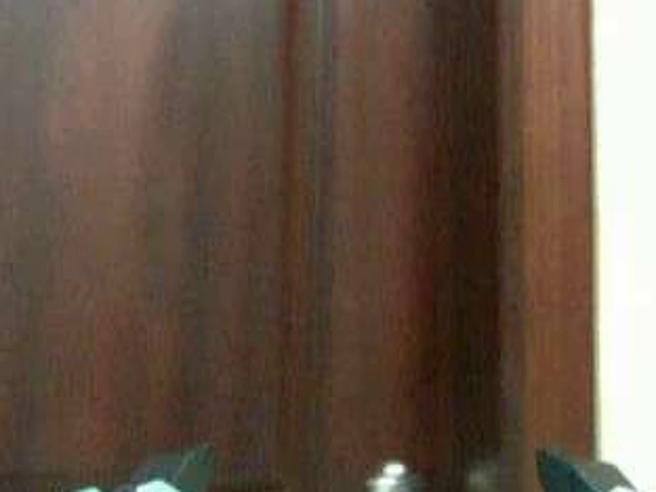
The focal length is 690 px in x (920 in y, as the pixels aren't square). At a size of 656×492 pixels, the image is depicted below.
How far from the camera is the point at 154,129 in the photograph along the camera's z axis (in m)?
0.56

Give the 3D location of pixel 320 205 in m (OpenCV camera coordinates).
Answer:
(-0.006, -0.027, 0.596)

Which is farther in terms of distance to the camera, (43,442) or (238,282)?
(238,282)

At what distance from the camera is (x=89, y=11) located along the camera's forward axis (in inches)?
21.77

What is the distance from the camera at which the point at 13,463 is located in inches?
20.20

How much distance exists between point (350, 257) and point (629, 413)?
254mm

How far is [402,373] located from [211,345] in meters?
0.17

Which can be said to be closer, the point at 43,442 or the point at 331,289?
the point at 43,442

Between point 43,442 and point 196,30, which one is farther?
point 196,30

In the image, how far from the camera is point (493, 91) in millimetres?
566

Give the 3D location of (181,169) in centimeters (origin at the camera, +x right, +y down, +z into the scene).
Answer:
(-11.9, -4.7, 56.5)

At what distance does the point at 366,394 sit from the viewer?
1.951 feet

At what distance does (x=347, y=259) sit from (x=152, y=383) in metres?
0.18

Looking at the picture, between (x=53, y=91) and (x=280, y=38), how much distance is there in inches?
7.42

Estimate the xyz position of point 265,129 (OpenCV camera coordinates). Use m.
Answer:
(-0.053, -0.075, 0.588)

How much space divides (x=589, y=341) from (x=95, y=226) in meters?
0.39

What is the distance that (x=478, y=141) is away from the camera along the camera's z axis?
58.0 cm

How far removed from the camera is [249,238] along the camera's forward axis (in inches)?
22.71

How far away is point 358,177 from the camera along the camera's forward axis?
60.8 cm

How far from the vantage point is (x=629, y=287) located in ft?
1.89

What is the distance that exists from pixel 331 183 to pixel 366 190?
3.3 cm
